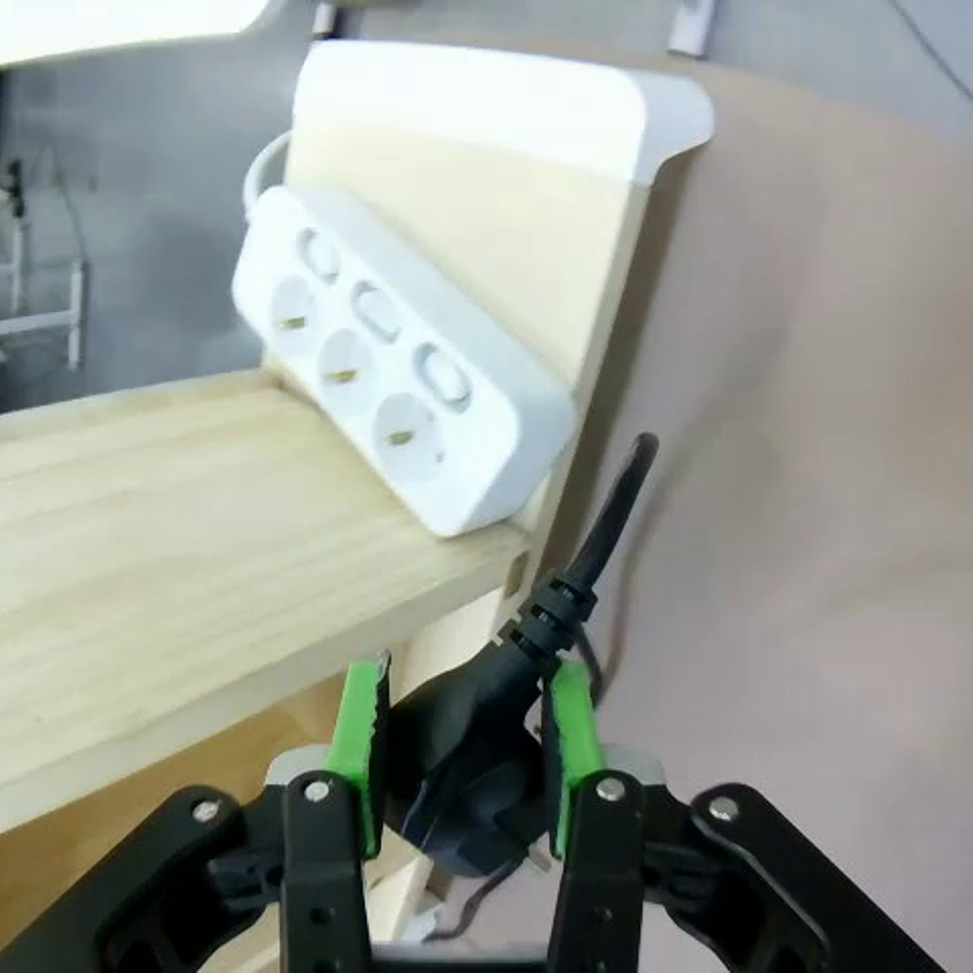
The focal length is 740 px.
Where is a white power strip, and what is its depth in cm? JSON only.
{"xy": [455, 414], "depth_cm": 26.7}
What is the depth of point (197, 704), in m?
0.19
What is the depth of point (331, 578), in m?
0.25
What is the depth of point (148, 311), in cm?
265.2
